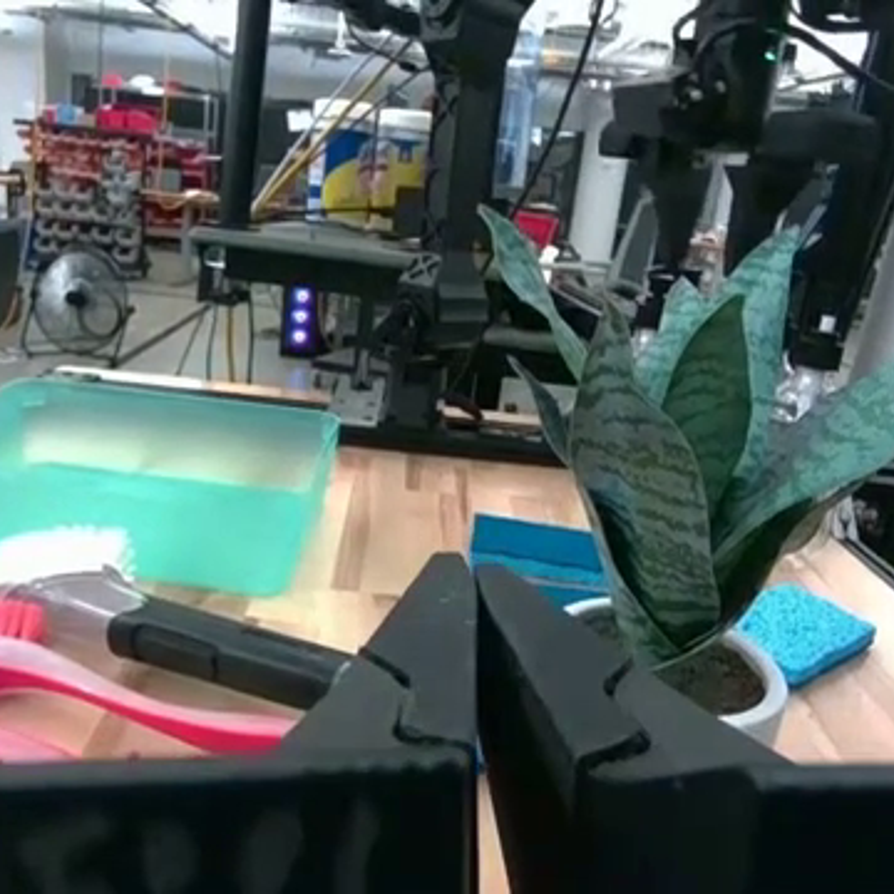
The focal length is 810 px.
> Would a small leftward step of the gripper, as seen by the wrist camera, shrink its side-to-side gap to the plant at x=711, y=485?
No
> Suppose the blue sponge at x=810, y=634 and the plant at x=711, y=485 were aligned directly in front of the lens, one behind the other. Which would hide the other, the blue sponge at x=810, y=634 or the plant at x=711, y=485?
The plant
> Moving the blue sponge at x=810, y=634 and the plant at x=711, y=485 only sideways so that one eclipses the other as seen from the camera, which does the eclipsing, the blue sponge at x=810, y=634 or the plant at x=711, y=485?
The plant
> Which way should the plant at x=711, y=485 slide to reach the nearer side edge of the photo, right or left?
Right
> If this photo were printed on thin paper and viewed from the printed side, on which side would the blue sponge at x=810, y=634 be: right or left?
Right
